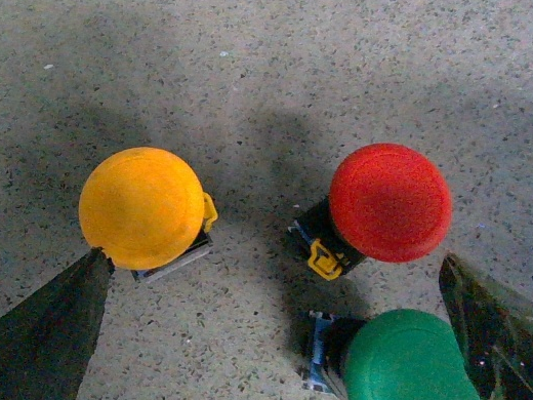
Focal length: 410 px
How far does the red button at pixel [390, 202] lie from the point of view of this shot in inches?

4.8 inches

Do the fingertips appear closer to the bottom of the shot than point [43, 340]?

no

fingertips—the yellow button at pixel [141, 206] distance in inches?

1.6 inches

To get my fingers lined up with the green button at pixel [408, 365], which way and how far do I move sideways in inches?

right by 1.4 inches

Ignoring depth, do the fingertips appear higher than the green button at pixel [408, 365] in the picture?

yes

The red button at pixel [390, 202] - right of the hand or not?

yes

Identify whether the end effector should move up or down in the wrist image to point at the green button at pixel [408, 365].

down

